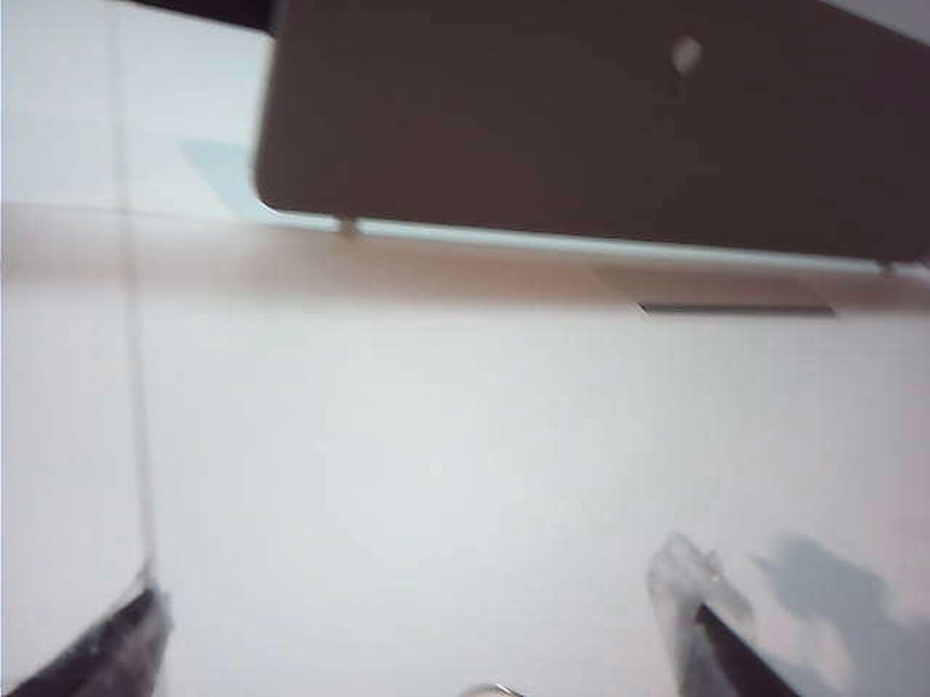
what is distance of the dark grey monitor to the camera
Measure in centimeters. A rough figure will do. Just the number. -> 80
